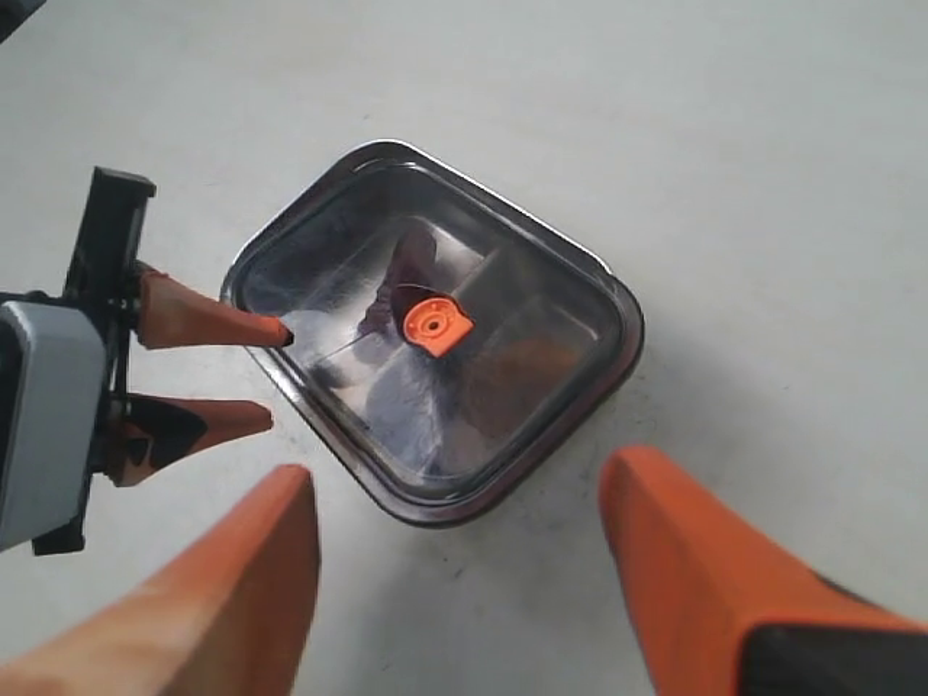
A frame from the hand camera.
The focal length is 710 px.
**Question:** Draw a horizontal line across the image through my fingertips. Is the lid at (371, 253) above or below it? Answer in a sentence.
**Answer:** The lid at (371, 253) appears above the fingertips in the image.

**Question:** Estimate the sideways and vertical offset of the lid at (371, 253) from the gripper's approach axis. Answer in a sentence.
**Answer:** The sideways and vertical offset from the gripper's axis to the lid at (371, 253) is 6.1 centimetres to the left and 5.7 centimetres down.

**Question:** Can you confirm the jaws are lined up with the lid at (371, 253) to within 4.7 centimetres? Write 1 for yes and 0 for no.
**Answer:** 0

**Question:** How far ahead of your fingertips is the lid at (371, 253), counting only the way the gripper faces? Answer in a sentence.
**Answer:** Moving straight along its axis, the tool tip reaches the level of the lid at (371, 253) after 38.5 centimetres.

